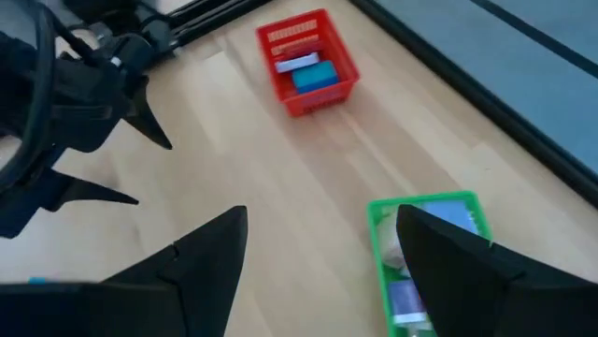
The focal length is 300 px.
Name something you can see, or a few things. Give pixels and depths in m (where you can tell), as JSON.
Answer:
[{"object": "green basket", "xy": [390, 277]}, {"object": "red basket", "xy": [308, 61], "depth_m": 0.456}]

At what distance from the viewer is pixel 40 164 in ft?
0.696

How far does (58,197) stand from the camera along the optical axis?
222 mm

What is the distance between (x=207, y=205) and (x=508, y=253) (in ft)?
1.235

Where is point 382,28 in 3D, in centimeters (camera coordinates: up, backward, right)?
(23.1, -50.8, 14.3)

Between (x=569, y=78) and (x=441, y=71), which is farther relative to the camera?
(x=569, y=78)

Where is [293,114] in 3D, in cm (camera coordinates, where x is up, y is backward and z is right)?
(7.5, -44.1, -0.6)

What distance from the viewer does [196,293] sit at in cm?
6.6

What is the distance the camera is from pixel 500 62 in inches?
59.28

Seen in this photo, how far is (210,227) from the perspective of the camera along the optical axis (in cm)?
8.5

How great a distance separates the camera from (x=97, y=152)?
466 millimetres

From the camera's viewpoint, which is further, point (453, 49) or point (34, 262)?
point (453, 49)

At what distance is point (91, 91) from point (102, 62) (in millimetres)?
23

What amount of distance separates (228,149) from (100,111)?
0.238m

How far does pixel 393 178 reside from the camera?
39.1cm

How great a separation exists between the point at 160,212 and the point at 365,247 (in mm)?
272

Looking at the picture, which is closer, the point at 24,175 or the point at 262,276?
the point at 24,175

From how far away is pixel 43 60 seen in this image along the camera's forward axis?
0.187 metres
